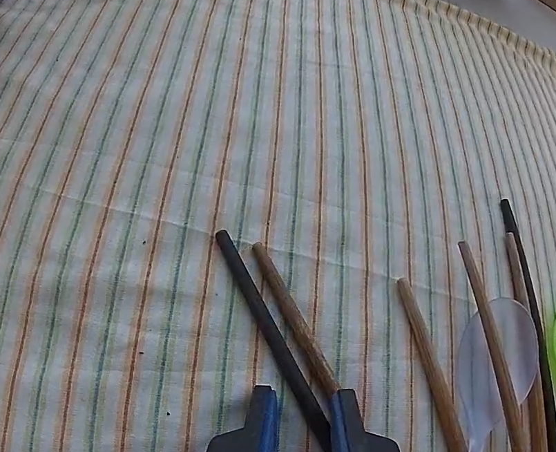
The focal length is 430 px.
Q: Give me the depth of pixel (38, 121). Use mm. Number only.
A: 145
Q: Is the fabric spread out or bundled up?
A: It is spread out, with a few light creases.
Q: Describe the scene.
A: Several thin brown and black sticks, resembling chopsticks, lie on a light fabric surface. A translucent, spoon-like item and a bit of something bright green are at the right. Dark gripper fingers reach in from the bottom edge.
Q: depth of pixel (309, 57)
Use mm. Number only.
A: 196
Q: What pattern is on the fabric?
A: It has thin orange-brown and green stripes on a pale background.
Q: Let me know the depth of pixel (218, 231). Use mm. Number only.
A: 141
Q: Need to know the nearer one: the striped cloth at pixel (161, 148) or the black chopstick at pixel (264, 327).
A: black chopstick
